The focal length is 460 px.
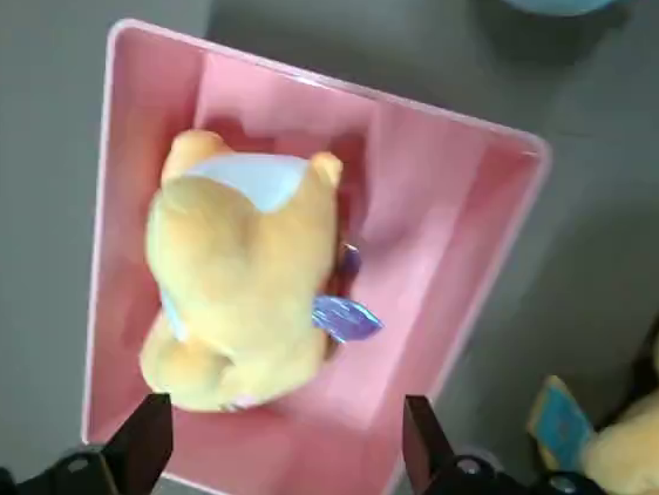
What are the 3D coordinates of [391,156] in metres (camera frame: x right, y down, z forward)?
(0.046, -0.067, 0.342)

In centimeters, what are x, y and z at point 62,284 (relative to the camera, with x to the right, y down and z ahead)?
(-25.3, 3.5, 42.0)

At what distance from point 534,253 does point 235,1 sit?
28.8 cm

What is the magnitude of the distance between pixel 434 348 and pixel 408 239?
90 millimetres

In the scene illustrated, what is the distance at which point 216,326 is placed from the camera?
0.247m

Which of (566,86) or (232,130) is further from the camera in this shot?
(232,130)

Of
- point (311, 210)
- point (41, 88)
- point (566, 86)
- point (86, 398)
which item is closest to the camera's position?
point (311, 210)

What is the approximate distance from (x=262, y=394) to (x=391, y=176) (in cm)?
18.5

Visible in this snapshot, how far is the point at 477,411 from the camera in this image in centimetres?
40.8

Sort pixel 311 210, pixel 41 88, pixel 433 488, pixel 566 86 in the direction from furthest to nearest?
1. pixel 41 88
2. pixel 566 86
3. pixel 311 210
4. pixel 433 488

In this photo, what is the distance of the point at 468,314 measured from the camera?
27.4 centimetres

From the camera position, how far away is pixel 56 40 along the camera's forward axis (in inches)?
13.56

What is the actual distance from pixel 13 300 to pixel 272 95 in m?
0.331

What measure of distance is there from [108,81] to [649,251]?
38.3 centimetres

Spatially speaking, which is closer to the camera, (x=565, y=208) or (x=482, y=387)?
(x=565, y=208)

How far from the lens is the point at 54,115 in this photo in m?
0.365

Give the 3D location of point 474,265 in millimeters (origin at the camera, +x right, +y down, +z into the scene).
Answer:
(91, 12, 288)

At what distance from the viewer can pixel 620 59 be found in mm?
304

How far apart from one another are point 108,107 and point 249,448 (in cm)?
29.8

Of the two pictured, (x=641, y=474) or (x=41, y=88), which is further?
(x=41, y=88)

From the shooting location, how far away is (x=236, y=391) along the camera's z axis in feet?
0.972

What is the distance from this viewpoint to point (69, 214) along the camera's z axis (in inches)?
15.50

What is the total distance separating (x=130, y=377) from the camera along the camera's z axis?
38.8 cm
